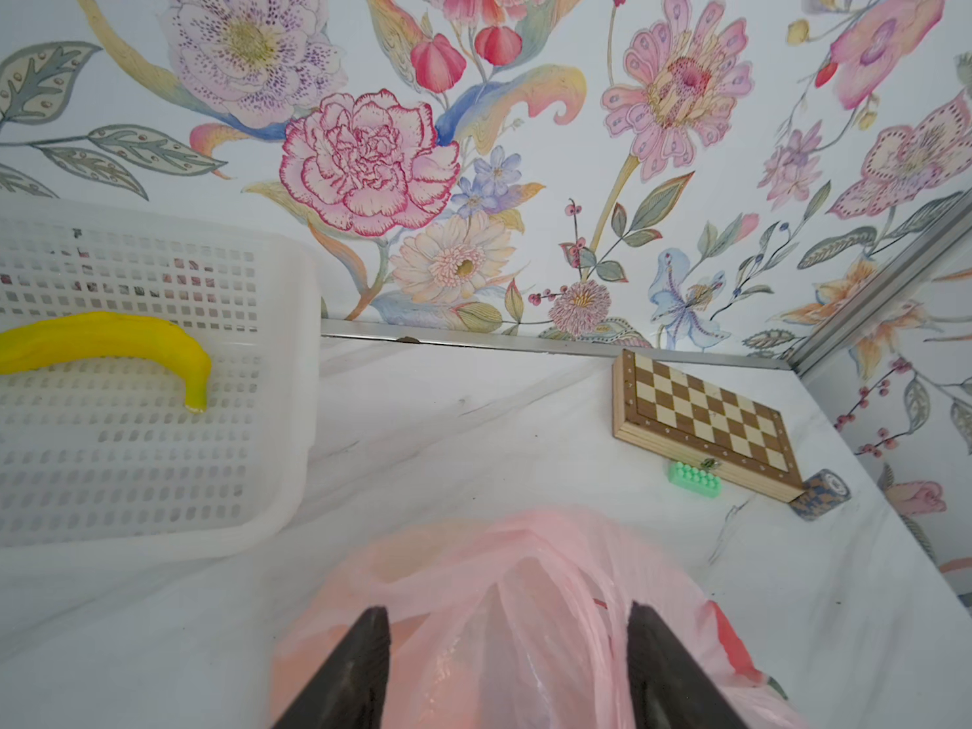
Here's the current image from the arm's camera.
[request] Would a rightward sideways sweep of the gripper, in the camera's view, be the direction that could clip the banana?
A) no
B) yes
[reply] A)
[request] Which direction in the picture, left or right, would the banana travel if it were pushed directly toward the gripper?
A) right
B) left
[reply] A)
